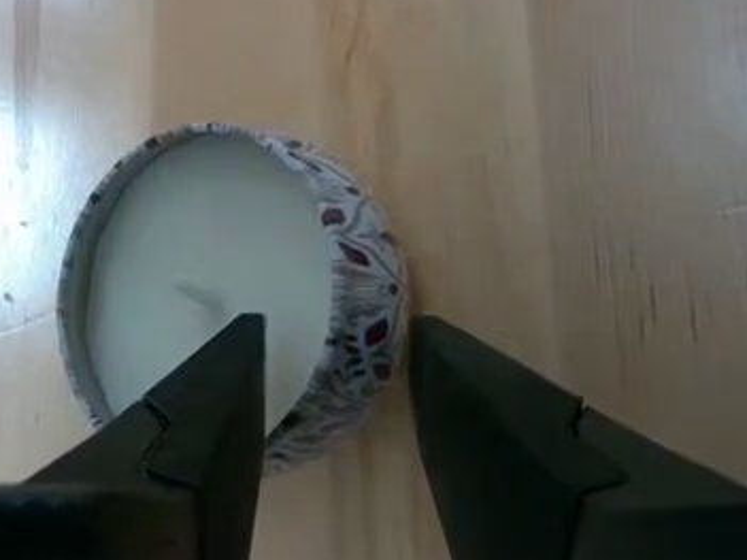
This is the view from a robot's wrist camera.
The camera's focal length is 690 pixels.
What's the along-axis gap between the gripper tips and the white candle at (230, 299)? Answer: 0.4 in
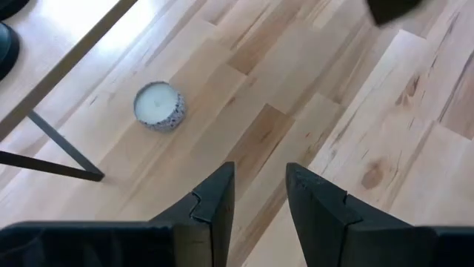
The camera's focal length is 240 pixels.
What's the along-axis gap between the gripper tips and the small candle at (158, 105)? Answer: 7.7 in
